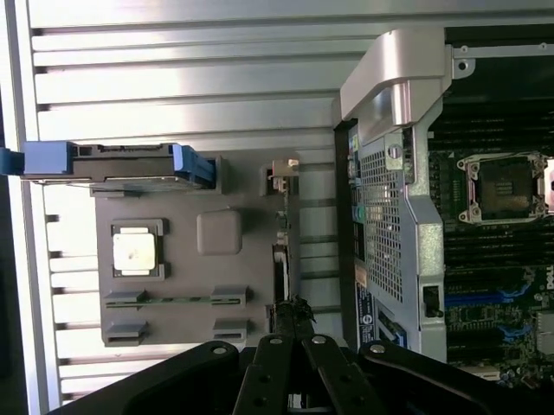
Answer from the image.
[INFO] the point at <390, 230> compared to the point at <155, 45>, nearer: The point at <390, 230>.
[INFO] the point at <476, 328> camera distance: 365 mm.
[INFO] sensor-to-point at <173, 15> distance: 365 mm.
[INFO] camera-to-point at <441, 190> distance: 356 mm.
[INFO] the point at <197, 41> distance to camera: 367 mm.
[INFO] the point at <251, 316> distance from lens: 371 mm.
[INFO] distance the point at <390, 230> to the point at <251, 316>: 191 mm.
